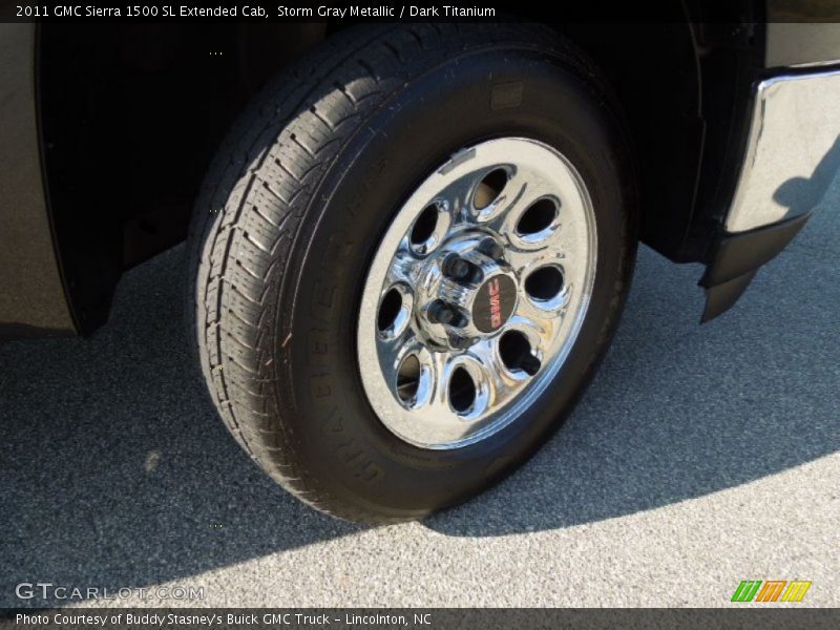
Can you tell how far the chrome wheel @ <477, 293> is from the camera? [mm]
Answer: 1830
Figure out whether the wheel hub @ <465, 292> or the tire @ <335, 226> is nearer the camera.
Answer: tire
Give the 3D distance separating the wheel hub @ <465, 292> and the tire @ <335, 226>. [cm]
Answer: 30.6
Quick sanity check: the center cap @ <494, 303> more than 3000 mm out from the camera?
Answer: No.
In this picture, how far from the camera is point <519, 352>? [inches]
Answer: 78.3
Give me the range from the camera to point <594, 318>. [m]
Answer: 2.002
